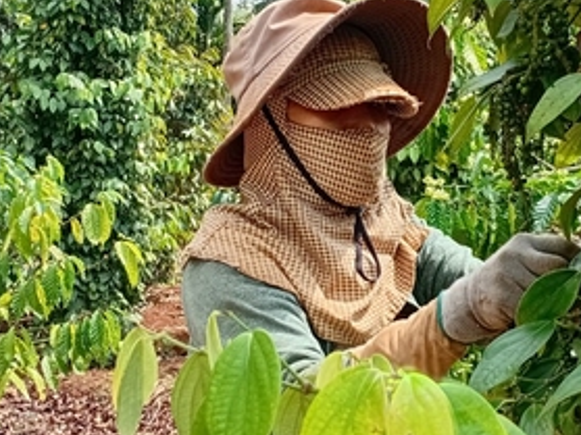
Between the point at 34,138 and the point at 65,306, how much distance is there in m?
1.04

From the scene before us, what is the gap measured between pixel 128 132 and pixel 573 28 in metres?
6.04

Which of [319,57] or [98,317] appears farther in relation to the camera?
[98,317]

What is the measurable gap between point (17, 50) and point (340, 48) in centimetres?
562

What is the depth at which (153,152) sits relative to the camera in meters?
7.03

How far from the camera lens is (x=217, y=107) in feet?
27.0

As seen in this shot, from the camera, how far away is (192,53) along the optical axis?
8.13 metres

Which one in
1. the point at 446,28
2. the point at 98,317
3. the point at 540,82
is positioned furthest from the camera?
the point at 98,317

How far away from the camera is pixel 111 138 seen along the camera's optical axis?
6622mm

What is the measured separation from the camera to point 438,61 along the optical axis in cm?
137

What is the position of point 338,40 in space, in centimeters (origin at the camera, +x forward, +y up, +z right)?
(128, 21, 6)

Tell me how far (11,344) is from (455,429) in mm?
3639

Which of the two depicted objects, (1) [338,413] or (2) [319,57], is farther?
(2) [319,57]

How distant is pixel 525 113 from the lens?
0.75m

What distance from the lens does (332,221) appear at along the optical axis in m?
1.28

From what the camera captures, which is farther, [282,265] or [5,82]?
[5,82]

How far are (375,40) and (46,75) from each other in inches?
213

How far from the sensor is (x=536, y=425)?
0.65 metres

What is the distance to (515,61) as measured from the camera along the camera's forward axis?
753 millimetres

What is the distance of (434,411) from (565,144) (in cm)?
49

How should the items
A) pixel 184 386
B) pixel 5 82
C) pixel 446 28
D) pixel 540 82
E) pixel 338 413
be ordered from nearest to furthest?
pixel 338 413 → pixel 184 386 → pixel 540 82 → pixel 446 28 → pixel 5 82

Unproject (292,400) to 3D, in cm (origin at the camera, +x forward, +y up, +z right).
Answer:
(56, -10, 0)

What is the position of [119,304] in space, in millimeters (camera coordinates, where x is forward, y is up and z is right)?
(6660, -535, -1036)
